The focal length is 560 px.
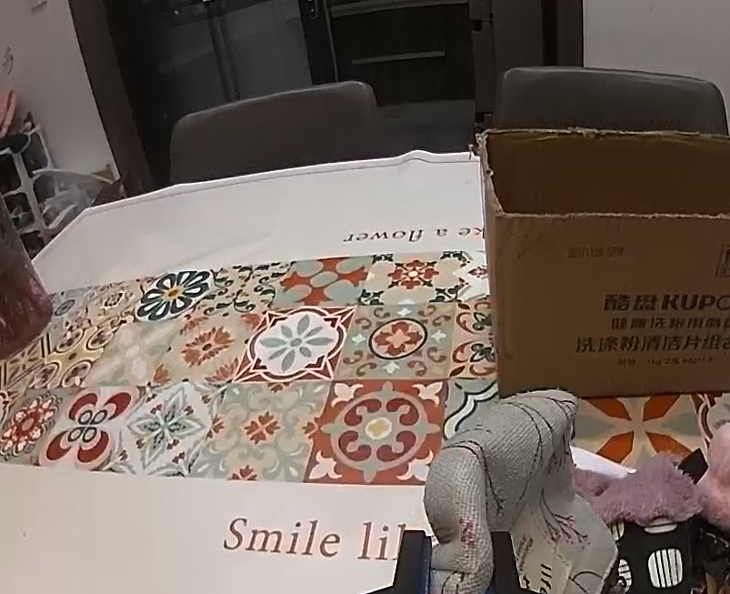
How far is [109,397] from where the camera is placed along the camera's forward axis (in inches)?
19.50

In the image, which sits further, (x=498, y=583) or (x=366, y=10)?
(x=366, y=10)

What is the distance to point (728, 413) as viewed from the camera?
340mm

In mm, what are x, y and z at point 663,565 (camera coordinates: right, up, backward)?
(128, -113, -196)

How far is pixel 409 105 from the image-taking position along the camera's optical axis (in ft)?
11.814

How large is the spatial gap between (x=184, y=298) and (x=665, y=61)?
4.717 feet

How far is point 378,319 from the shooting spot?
507 millimetres

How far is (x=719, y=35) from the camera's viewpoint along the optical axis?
1.239m

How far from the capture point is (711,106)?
734mm

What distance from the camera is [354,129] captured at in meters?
0.879

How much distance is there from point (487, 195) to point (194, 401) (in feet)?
0.978

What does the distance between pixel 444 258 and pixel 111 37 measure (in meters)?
1.779

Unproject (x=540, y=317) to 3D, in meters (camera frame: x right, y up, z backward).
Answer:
(0.109, -0.012, -0.339)

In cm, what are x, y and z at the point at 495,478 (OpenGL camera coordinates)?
(2.9, -4.0, -11.7)

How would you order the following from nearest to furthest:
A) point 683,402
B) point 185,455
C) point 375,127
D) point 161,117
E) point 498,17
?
1. point 683,402
2. point 185,455
3. point 375,127
4. point 498,17
5. point 161,117

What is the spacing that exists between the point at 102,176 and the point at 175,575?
1962mm

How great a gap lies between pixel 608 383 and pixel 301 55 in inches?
64.87

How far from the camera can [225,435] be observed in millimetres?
422

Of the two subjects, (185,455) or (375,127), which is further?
(375,127)

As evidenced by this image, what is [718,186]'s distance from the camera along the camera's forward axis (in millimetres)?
405

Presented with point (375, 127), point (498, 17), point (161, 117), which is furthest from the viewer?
point (161, 117)

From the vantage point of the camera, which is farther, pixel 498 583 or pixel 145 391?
pixel 145 391

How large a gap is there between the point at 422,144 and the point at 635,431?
8.997 ft
